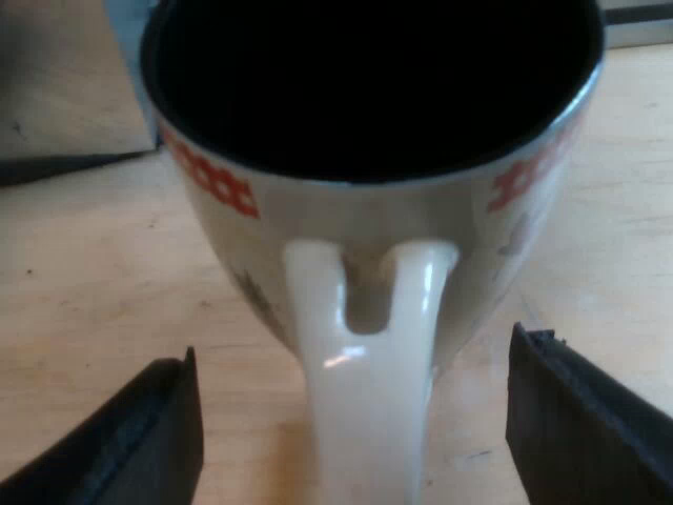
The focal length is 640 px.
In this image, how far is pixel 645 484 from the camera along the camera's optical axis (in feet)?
0.239

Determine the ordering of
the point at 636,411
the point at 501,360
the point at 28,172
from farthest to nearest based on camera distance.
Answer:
the point at 28,172 > the point at 501,360 > the point at 636,411

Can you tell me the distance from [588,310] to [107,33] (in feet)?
0.585

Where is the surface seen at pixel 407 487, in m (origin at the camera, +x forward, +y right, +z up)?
(0.100, 0.010, -0.035)

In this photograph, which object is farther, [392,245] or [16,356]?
[16,356]

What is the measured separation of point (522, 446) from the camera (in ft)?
0.374

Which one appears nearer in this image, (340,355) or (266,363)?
(340,355)

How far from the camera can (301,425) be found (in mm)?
179

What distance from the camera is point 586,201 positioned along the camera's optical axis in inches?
8.90

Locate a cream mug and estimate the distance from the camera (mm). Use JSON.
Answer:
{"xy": [368, 200], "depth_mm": 96}

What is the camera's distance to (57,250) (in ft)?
0.740

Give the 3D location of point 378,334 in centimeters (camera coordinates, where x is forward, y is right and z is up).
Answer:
(9.9, 0.5, -1.1)

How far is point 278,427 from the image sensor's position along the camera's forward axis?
17.9 cm

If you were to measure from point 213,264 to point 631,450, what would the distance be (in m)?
0.163

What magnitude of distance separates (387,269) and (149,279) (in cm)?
13.3

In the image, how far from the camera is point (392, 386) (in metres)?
0.096

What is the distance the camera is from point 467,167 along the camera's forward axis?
3.77 inches
